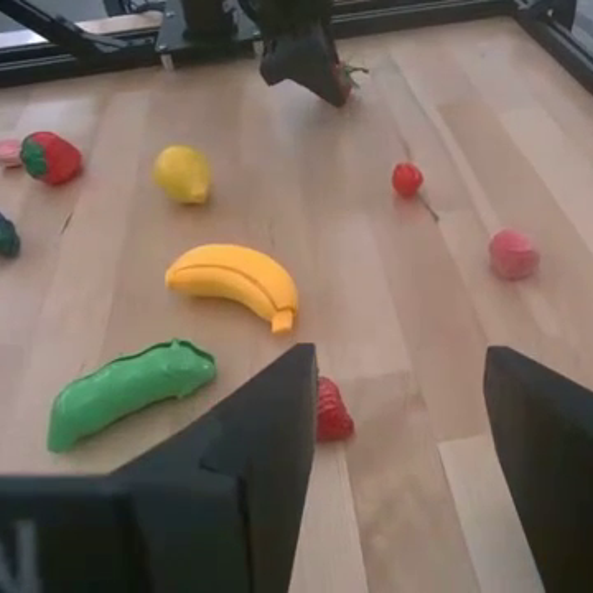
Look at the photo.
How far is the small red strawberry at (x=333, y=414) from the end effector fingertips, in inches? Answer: 6.7 inches
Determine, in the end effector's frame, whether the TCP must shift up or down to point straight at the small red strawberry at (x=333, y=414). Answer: down
